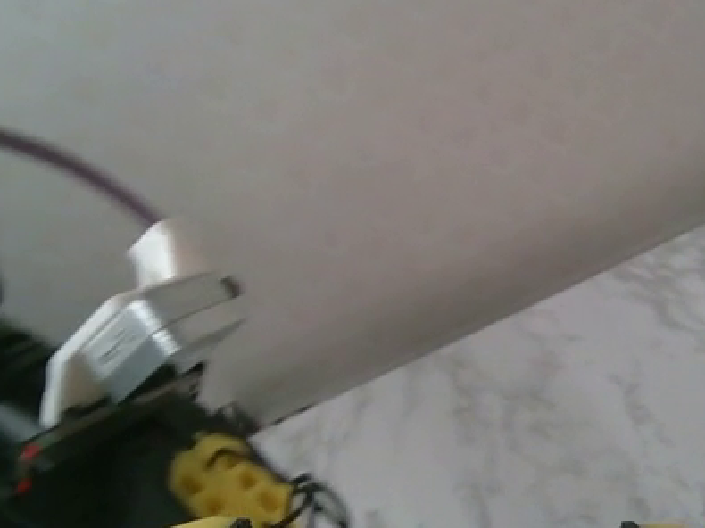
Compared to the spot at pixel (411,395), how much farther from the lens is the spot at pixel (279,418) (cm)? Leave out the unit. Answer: 11.5
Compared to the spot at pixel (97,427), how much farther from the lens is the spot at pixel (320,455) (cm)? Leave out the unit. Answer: 44.8
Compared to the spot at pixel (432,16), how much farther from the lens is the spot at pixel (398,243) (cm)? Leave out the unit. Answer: 11.5
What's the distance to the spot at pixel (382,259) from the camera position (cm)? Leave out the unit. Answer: 76.7
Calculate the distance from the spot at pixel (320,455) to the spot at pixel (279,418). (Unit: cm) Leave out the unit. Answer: 14.4
